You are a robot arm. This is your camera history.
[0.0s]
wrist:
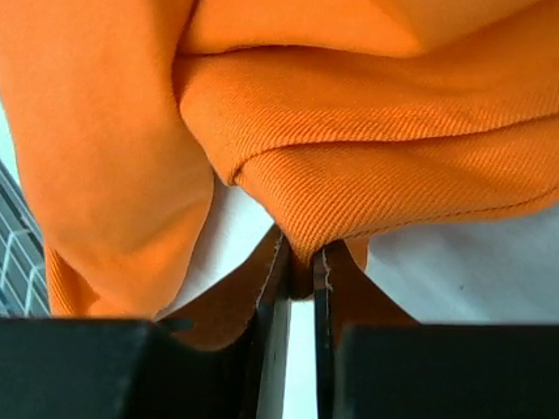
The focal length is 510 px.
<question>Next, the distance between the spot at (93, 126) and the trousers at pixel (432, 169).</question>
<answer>11.6 cm</answer>
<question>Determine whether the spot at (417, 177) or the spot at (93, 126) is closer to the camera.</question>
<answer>The spot at (417, 177)</answer>
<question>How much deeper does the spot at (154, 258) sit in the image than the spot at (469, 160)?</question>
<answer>10.5 cm</answer>
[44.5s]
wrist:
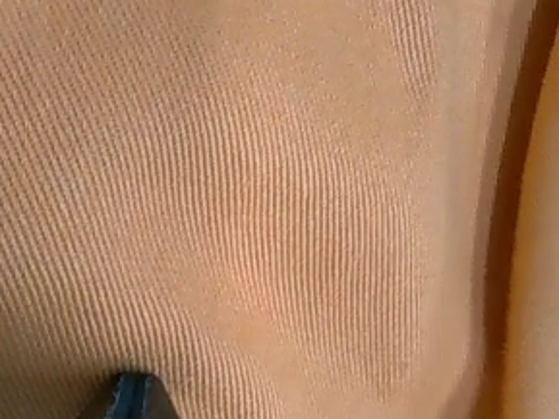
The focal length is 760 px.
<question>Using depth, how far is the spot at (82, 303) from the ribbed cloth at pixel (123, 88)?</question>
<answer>3.8 cm</answer>
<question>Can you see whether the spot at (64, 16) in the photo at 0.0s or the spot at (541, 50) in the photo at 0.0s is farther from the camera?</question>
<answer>The spot at (64, 16) in the photo at 0.0s</answer>
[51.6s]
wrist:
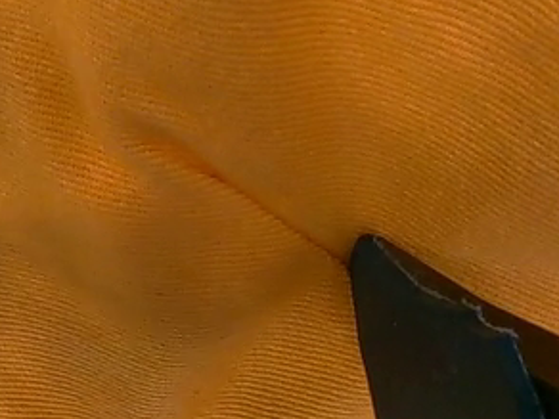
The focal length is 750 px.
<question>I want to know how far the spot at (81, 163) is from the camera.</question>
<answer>13.9 cm</answer>
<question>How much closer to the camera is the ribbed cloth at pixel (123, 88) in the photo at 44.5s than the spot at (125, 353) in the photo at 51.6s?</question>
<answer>2.6 cm</answer>
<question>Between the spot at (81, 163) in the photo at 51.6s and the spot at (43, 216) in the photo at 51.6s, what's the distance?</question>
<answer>1.5 cm</answer>
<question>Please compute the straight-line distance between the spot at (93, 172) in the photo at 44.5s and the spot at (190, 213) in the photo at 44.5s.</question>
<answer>2.1 cm</answer>
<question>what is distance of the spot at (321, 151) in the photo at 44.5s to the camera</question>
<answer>15.8 cm</answer>
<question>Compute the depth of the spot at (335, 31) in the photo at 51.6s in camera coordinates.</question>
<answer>12.9 cm</answer>
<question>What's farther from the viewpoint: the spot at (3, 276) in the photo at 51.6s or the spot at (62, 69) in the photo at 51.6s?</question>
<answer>The spot at (3, 276) in the photo at 51.6s</answer>
